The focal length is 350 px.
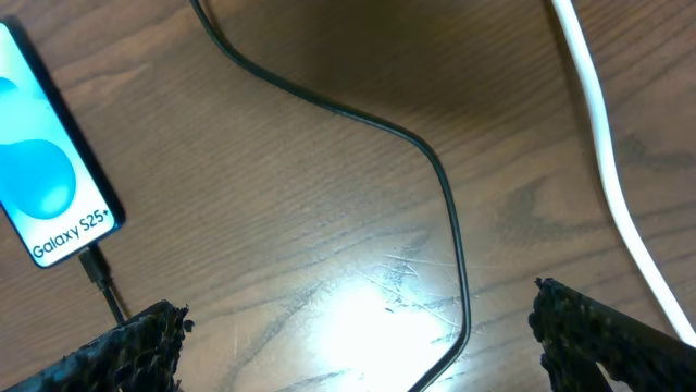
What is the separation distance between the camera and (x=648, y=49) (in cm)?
20.2

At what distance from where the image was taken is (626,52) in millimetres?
203

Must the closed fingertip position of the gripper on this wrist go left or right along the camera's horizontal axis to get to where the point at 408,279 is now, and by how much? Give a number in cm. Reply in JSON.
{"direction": "right", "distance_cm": 4.2}

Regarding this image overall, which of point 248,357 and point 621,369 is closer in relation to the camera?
point 621,369

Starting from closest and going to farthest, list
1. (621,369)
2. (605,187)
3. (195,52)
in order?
(621,369) → (605,187) → (195,52)

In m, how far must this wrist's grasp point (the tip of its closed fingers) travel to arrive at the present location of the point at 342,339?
0.156

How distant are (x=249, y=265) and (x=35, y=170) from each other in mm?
159

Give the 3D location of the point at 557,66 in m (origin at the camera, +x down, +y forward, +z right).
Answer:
(-0.076, 0.208, 0.126)

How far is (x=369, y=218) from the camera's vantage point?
0.228 metres

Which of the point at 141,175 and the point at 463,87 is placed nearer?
the point at 463,87

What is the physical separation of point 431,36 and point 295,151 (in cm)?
11.0

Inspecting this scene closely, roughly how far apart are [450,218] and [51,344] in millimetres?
303

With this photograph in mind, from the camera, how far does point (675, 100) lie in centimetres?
20.3

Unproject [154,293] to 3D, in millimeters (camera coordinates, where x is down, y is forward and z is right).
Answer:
(70, 248, -134)

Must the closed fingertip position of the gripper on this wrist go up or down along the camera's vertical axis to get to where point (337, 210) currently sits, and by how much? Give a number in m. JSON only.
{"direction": "up", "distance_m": 0.025}

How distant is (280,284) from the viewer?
23.8cm

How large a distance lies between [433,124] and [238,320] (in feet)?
0.606

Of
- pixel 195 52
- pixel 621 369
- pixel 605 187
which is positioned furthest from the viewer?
pixel 195 52

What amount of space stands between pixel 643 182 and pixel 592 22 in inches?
3.92

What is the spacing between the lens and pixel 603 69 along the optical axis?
0.205 m

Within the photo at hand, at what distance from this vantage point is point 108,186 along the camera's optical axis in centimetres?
24.3

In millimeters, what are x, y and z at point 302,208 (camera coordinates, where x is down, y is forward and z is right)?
(9, 231, -27)

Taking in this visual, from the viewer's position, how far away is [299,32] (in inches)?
8.67

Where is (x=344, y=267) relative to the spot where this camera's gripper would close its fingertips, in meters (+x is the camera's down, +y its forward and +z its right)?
(0.013, 0.138, 0.000)

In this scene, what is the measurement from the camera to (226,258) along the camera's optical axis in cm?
24.0

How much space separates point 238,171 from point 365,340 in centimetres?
14.1

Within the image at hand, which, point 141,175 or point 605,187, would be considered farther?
point 141,175
